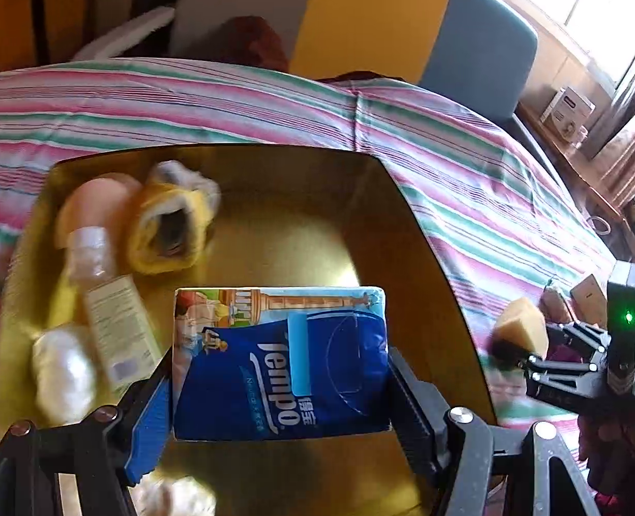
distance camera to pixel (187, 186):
0.18 m
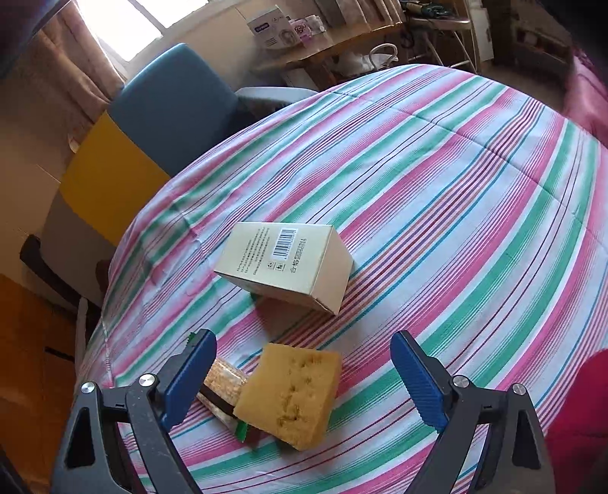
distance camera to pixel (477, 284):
0.13 m
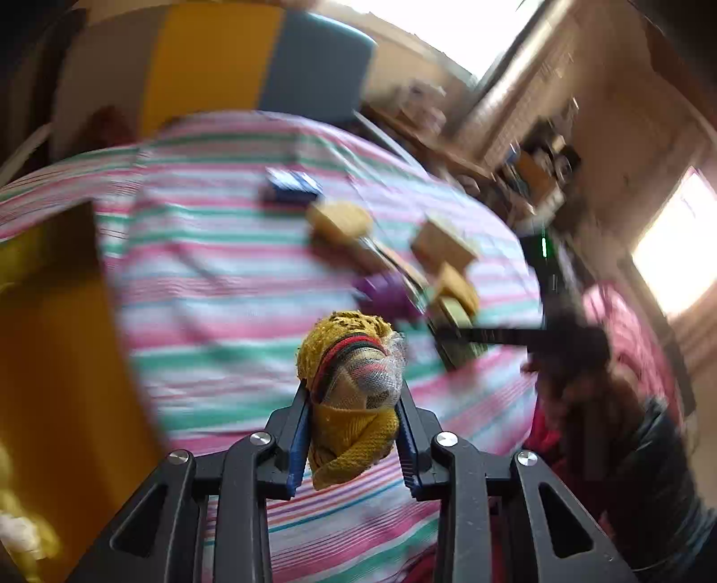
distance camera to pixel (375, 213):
0.40 m
